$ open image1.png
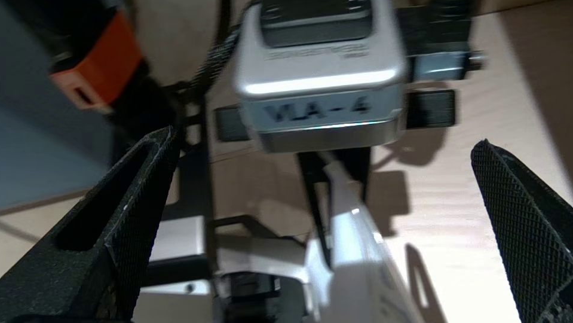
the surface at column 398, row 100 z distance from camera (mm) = 90
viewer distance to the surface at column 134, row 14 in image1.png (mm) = 1628
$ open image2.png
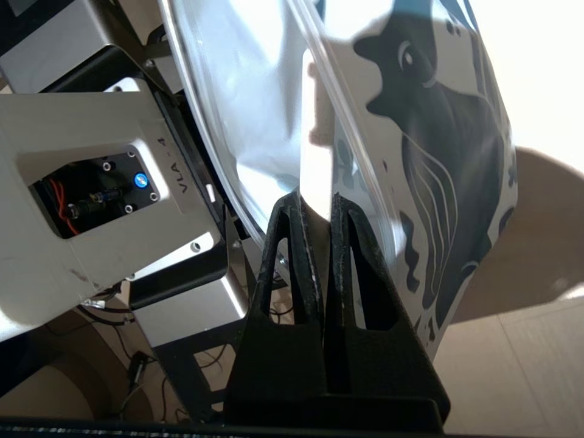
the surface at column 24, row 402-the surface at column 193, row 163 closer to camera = surface at column 193, row 163
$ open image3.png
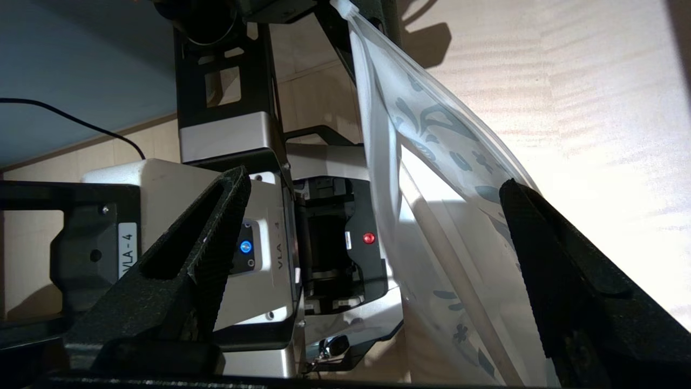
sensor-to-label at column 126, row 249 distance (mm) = 225
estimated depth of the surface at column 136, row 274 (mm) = 76
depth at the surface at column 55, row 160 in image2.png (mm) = 276
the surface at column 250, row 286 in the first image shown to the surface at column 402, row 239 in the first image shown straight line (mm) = 617
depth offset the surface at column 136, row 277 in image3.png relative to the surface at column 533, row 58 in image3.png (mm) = -181
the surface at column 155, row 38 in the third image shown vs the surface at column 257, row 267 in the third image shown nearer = surface at column 257, row 267 in the third image shown
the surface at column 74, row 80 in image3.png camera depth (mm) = 978
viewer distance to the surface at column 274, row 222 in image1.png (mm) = 1129
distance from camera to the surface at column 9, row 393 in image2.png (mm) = 1237
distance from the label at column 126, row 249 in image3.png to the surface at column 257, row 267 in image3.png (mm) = 213
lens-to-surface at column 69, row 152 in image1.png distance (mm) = 1062
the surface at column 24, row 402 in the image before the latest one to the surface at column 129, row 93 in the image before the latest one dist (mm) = 1344
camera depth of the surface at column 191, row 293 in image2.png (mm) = 429
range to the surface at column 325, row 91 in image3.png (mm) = 1126
